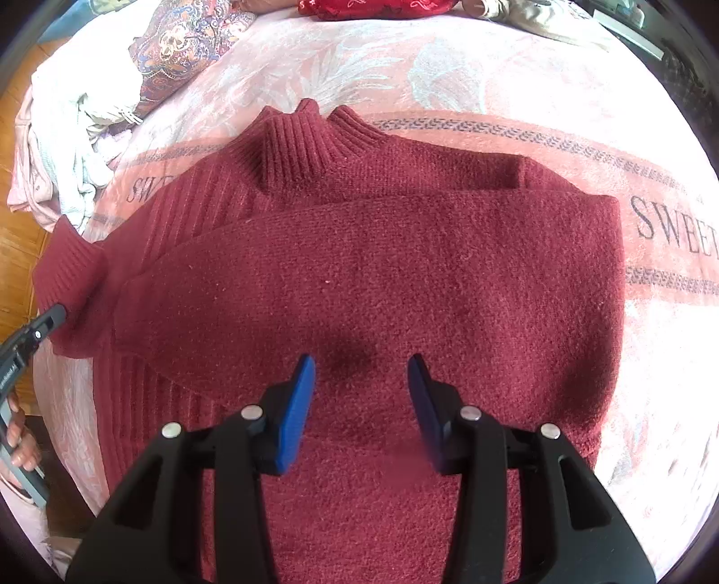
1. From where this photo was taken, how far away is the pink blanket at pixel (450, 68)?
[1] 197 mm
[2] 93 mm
[1] 197 mm
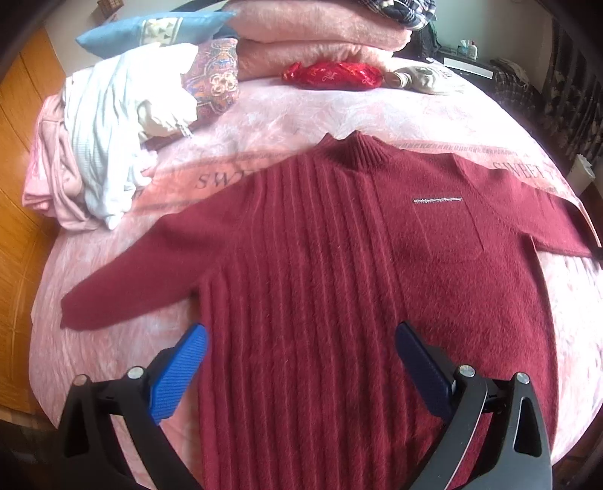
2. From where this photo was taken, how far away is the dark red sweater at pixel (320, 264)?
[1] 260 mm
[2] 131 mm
[1] 260 mm
